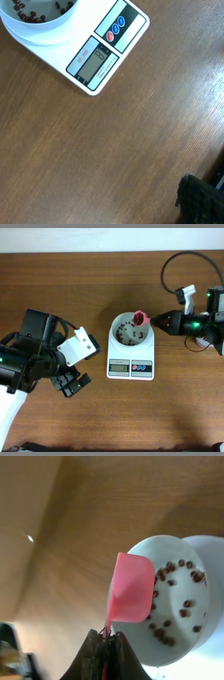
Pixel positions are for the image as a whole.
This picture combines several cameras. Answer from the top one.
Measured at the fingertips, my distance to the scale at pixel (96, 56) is twenty-five centimetres.
